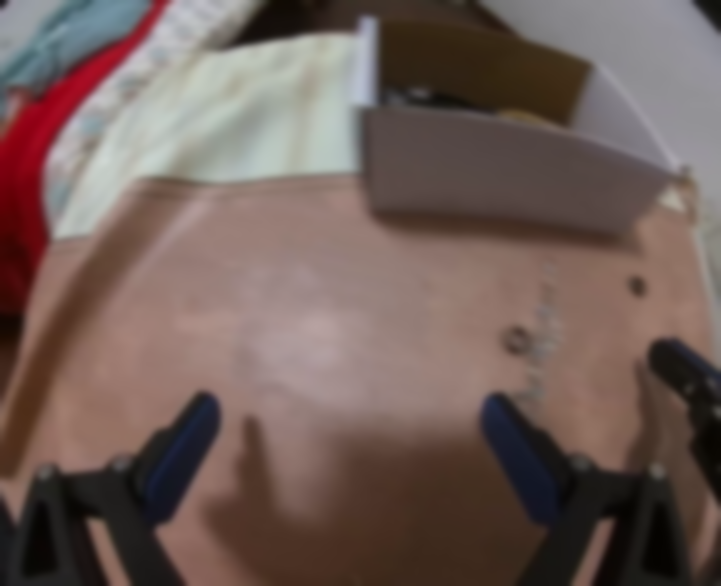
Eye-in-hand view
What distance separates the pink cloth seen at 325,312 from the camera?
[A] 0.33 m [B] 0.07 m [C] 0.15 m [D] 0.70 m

C

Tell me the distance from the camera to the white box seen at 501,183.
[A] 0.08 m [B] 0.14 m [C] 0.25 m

B

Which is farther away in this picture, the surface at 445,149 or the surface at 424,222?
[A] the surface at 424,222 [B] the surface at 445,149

A

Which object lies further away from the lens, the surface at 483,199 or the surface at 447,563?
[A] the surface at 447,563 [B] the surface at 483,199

B

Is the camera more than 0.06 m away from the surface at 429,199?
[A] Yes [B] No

A

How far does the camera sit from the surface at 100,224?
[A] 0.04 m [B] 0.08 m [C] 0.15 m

C

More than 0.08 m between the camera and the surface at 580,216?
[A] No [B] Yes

B

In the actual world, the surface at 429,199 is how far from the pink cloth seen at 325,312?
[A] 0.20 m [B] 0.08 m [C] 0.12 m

B

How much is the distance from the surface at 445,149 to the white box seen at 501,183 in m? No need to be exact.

0.04 m.

